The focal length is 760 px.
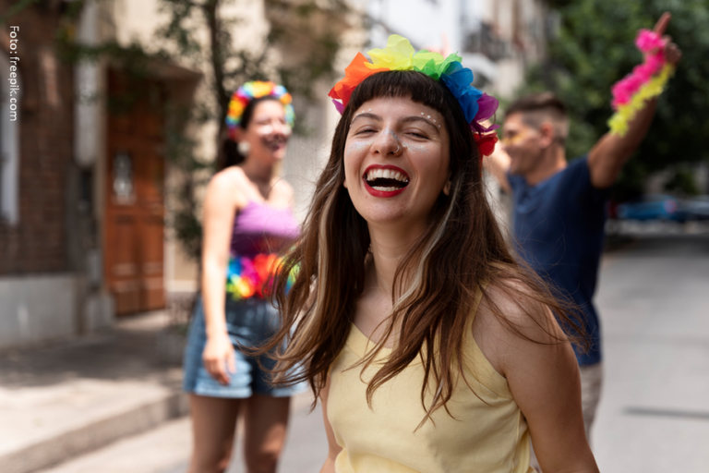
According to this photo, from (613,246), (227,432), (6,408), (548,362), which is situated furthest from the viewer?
(613,246)

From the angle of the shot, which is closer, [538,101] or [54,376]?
[538,101]

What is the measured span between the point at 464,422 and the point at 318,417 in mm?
4440

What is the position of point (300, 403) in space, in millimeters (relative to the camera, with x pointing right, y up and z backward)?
(-446, -1375, -6242)

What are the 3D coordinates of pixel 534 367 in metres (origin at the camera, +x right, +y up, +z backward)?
(0.38, -0.28, -1.60)

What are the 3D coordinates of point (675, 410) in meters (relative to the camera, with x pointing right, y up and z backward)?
(2.54, -1.38, -5.99)

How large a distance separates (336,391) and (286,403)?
138 cm

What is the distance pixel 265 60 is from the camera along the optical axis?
700 cm

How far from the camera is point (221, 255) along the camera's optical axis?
3.12 m

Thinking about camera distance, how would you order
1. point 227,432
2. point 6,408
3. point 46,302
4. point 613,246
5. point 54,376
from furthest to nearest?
point 613,246
point 46,302
point 54,376
point 6,408
point 227,432

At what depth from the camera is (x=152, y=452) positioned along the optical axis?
482 centimetres

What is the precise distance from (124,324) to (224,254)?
6.12m

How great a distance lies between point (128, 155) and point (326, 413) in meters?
8.14

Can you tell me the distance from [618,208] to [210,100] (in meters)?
22.5

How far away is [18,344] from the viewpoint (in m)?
7.20

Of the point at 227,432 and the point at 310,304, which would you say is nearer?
the point at 310,304

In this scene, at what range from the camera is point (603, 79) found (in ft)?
66.7

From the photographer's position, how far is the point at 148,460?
464 cm

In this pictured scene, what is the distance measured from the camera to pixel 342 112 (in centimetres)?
199

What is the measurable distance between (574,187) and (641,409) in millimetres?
3584

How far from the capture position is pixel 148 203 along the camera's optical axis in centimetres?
979

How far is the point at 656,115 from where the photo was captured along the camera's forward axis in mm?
21703
